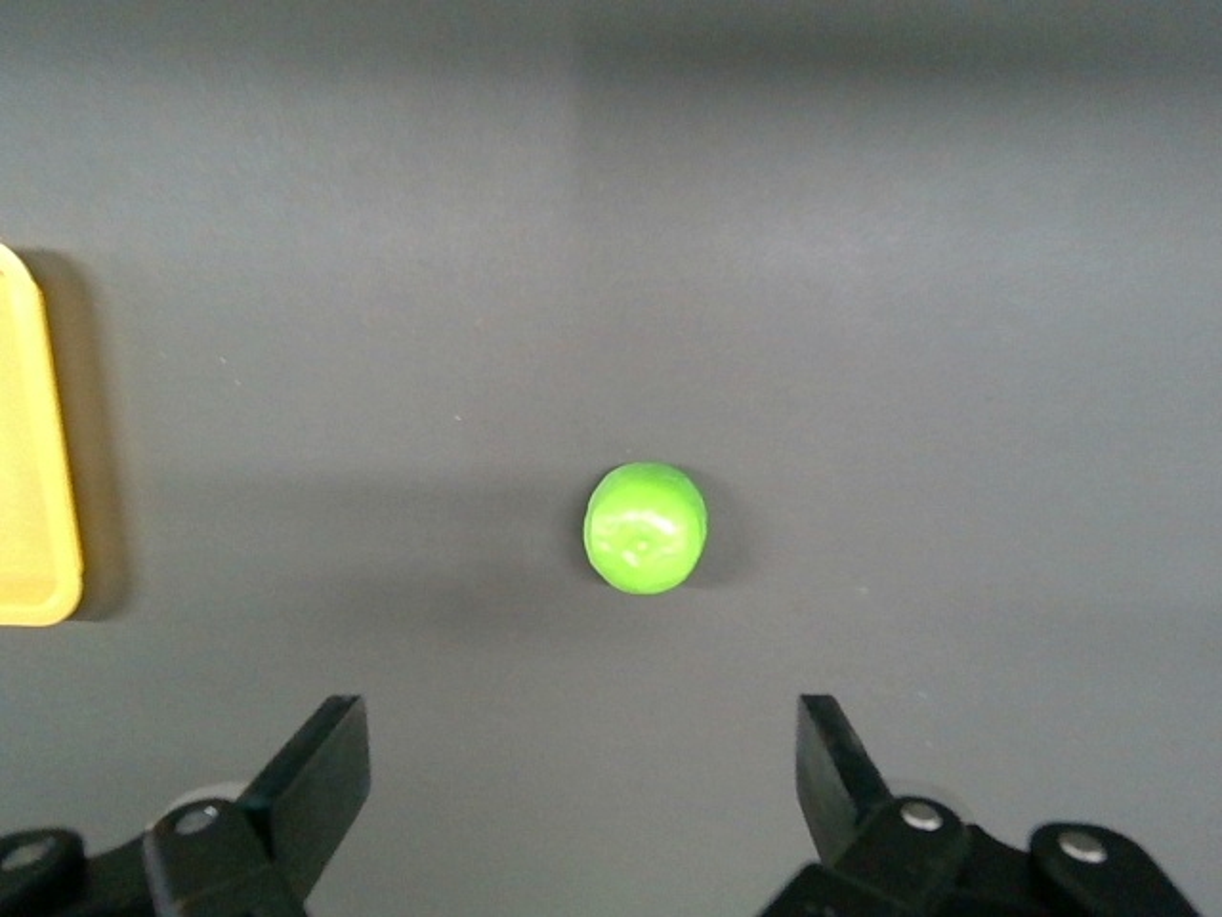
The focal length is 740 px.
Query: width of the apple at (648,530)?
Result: 0.074 metres
